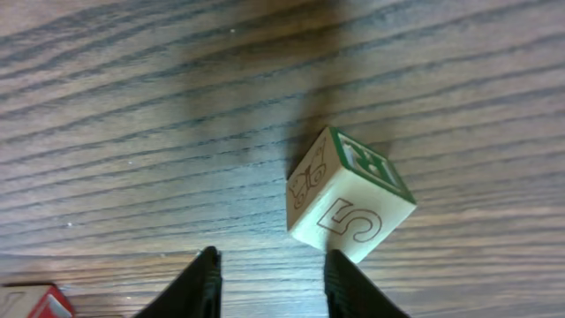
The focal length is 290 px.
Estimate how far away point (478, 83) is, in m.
0.097
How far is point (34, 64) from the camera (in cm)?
9.5
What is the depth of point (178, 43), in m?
0.092
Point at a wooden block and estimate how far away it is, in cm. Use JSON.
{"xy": [350, 199], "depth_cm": 8.5}
